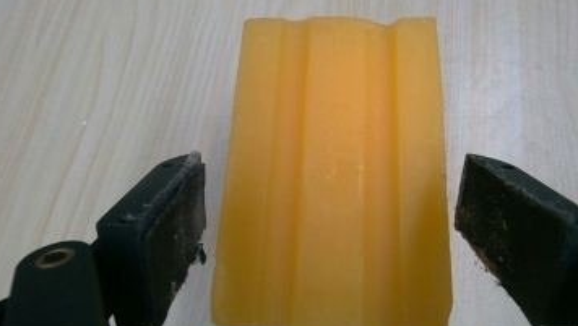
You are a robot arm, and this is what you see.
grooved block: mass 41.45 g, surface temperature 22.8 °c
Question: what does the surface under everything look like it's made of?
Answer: light wood or wood laminate

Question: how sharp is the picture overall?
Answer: it's a bit soft and low-res, but the main shapes are still clear.

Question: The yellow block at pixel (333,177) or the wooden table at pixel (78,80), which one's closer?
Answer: The yellow block

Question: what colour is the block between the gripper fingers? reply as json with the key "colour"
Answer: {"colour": "orange"}

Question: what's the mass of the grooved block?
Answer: 41.45 g

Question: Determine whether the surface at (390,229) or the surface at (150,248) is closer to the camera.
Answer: The surface at (150,248)

